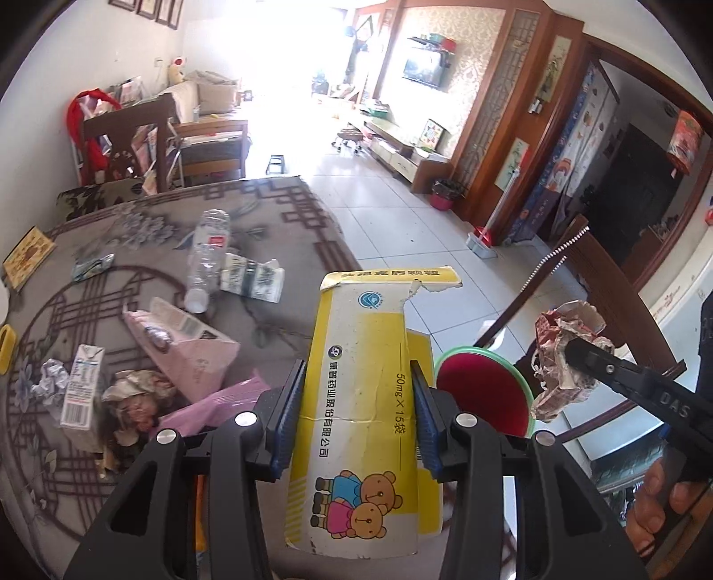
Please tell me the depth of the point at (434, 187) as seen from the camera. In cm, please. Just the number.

225.0

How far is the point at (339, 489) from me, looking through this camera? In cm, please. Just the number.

7.6

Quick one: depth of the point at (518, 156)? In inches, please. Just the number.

66.8

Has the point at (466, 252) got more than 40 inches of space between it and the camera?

yes

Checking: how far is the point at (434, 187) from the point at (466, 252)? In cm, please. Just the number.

70.6

